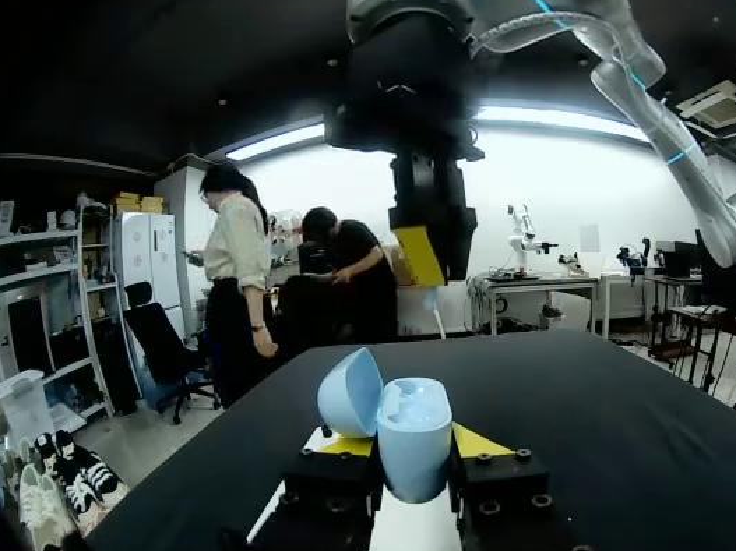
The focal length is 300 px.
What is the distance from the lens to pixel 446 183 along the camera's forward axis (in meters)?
0.173

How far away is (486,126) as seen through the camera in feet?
9.341

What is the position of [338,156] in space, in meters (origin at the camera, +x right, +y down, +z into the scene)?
(-0.382, -1.396, 3.273)

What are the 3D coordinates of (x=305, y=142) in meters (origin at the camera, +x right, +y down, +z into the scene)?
(-0.821, -1.639, 3.338)

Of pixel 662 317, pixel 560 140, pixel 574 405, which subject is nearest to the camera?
pixel 574 405

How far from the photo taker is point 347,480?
6.5 centimetres

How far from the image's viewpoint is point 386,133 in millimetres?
155

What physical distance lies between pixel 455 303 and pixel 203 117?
395.4 centimetres

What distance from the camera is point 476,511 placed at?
53 millimetres

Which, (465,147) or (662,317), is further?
(662,317)

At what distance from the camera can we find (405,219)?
0.509ft

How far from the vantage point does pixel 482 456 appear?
68mm

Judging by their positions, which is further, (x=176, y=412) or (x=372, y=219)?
(x=372, y=219)

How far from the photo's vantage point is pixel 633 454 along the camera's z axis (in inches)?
5.76

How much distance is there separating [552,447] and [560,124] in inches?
146.04

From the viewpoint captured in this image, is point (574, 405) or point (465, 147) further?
point (574, 405)

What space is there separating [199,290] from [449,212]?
3.752 m

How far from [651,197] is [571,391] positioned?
3925 mm

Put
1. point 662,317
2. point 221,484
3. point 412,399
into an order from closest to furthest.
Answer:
point 412,399 < point 221,484 < point 662,317

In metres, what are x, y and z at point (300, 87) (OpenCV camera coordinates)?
(-0.846, -2.144, 2.801)

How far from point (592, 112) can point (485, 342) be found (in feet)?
10.914

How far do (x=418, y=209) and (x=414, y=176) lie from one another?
0.067 feet

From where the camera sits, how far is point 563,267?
2322mm
